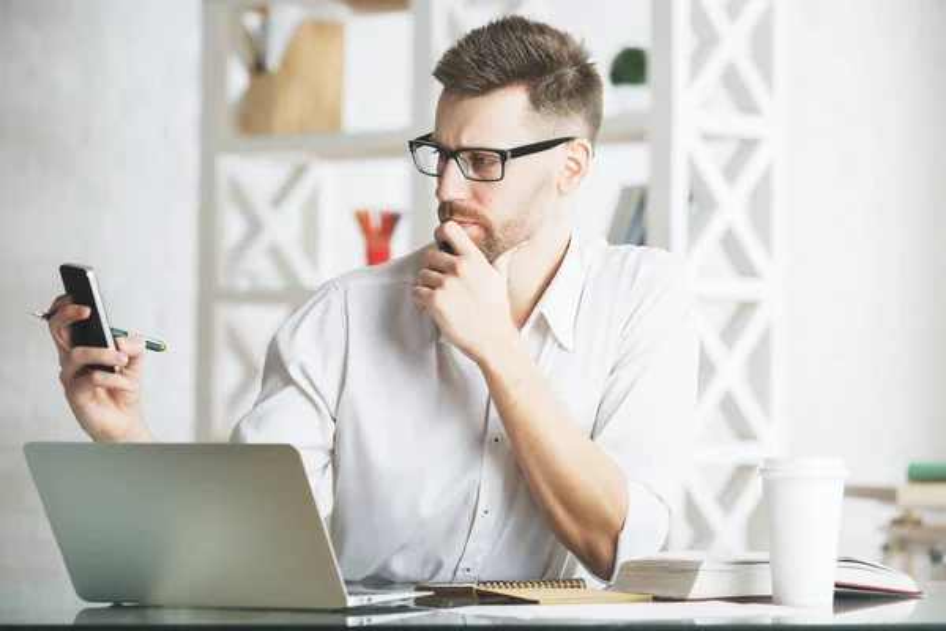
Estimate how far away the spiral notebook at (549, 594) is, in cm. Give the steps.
Edge pixels: (436, 600), (650, 595)
Real size ≈ 23.0 cm
Size in pixels = √((650 - 436)² + (600 - 595)²) = 214 px
Focal length ≈ 2590 px
Distance from the camera = focal length × real size / size in pixels = 2590 × 23.0 / 214 = 278.4 cm
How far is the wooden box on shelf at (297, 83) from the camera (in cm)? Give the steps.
Edge pixels: (304, 20), (304, 134)
Real size ≈ 27.1 cm
Size in pixels = 134 - 20 = 114 px
Distance from the camera = focal length × real size / size in pixels = 2590 × 27.1 / 114 = 615.7 cm
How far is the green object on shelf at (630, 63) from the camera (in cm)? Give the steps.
Edge pixels: (628, 46), (627, 85)
Real size ≈ 8.1 cm
Size in pixels = √((628 - 627)² + (85 - 46)²) = 39 px
Distance from the camera = focal length × real size / size in pixels = 2590 × 8.1 / 39 = 537.9 cm
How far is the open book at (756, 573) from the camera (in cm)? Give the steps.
Edge pixels: (614, 577), (912, 577)
Real size ≈ 32.2 cm
Size in pixels = 912 - 614 = 298 px
Distance from the camera = focal length × real size / size in pixels = 2590 × 32.2 / 298 = 279.9 cm
